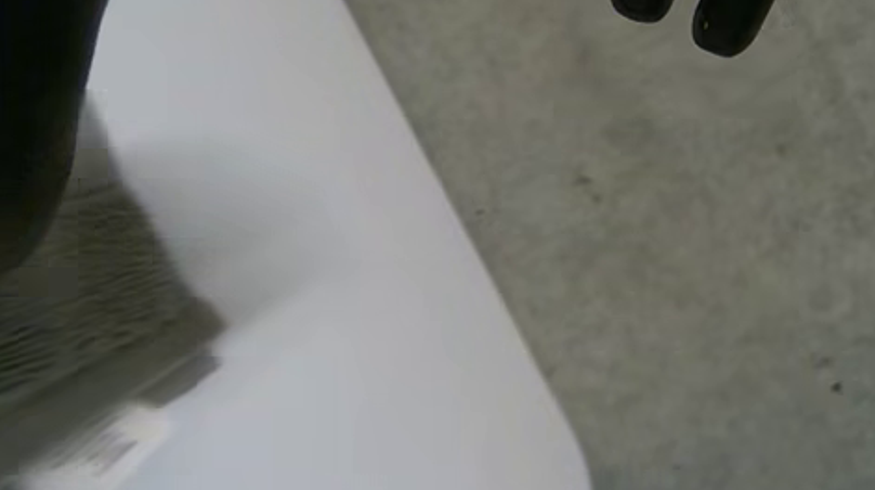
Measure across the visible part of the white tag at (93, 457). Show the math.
Real size ≈ 2.0 cm
Edges: (77, 435), (116, 487)
Size in pixels = √((116 − 77)² + (487 − 435)²) = 65 px
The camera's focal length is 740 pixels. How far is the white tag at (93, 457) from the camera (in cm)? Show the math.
Depth = focal length × real size / size in pixels = 740 × 2.0 / 65 = 22.8 cm
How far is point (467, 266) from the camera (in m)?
0.590
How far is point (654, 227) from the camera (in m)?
0.581
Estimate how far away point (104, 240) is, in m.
0.268
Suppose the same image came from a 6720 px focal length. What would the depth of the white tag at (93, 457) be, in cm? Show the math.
Depth = focal length × real size / size in pixels = 6720 × 2.0 / 65 = 206.8 cm
